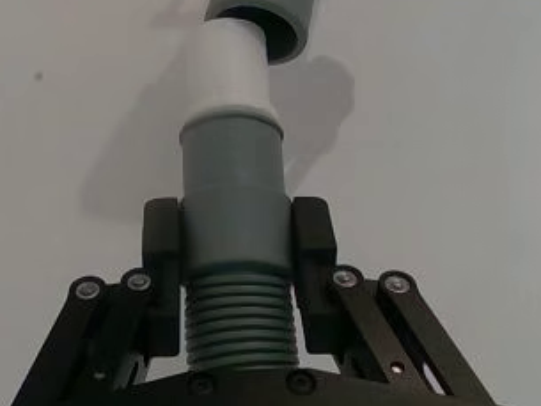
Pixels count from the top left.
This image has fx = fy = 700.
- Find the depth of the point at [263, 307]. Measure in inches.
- 5.8 inches
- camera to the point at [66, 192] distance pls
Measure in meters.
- 0.321 meters
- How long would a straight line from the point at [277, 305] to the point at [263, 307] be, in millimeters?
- 3 millimeters
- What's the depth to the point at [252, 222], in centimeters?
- 15.3 centimeters
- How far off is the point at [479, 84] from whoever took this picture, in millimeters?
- 326 millimeters
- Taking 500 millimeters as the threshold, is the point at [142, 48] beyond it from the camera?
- No
